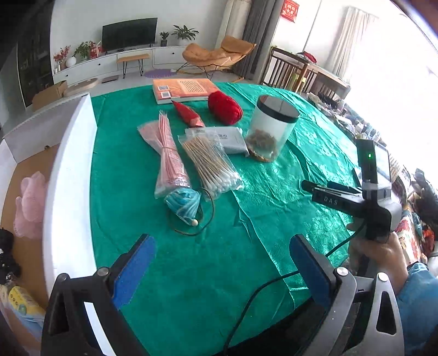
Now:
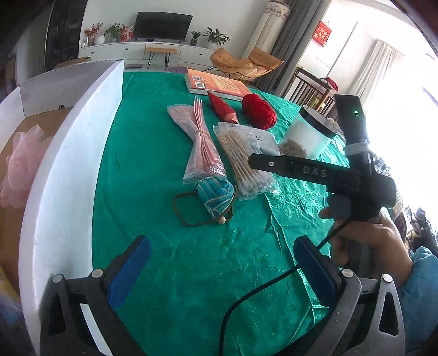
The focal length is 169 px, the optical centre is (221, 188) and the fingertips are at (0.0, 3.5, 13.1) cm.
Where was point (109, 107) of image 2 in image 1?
[87, 140]
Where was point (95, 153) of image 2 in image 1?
[84, 184]
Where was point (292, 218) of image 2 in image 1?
[262, 208]
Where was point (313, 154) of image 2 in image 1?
[282, 138]
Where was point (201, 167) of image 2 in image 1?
[167, 182]
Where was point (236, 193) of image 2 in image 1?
[202, 196]
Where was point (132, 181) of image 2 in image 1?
[116, 204]
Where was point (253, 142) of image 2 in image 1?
[216, 144]
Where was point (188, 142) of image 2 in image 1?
[157, 157]
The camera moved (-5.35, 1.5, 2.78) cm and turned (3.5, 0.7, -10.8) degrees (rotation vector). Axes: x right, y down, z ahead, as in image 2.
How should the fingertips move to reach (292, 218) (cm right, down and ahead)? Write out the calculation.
Match in image 1: (262, 208)
Lens distortion: too large to triangulate
Estimated depth ≈ 23.7 cm
Right of the camera ≈ 10.8 cm
Down from the camera ≈ 4.6 cm
Offset = (right, down, depth) − fingertips = (10.8, 4.6, 23.7) − (0.0, 3.5, 13.1) = (10.8, 1.1, 10.6) cm
Would closing now pinch that exact spot? no
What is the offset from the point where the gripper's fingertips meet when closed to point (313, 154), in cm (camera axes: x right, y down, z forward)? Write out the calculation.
Match in image 1: (282, 138)
Lens distortion: too large to triangulate
Estimated depth ≈ 27.2 cm
Right of the camera ≈ 16.8 cm
Down from the camera ≈ -6.2 cm
Offset = (right, down, depth) − fingertips = (16.8, -6.2, 27.2) − (0.0, 3.5, 13.1) = (16.8, -9.7, 14.1) cm
Would closing now pinch that exact spot? no
